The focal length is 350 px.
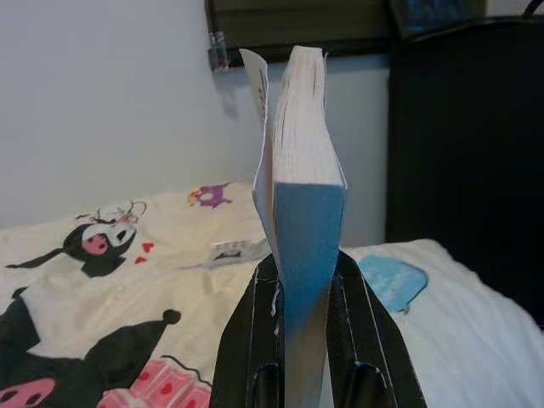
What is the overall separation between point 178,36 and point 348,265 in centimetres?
82.3

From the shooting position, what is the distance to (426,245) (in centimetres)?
41.3

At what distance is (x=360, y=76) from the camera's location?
0.951m

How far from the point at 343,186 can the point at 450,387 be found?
229 mm

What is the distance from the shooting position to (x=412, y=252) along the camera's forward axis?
1.310ft

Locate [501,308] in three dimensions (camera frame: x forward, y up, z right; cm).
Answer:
(29.5, -8.8, 19.1)

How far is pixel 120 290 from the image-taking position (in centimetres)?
38.4

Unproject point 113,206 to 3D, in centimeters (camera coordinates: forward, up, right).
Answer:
(72.8, -0.3, -34.3)

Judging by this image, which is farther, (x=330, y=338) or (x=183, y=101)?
(x=183, y=101)

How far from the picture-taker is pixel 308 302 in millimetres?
85

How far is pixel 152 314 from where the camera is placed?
0.339 m

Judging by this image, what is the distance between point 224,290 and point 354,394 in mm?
325

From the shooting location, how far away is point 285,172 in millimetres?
79

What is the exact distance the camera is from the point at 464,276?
1.111 ft

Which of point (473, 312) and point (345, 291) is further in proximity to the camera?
point (473, 312)

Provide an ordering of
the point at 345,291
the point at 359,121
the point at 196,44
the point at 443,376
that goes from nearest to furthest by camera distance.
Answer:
the point at 345,291
the point at 443,376
the point at 196,44
the point at 359,121

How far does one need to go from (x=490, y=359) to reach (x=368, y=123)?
832mm

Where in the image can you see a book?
[302,178]
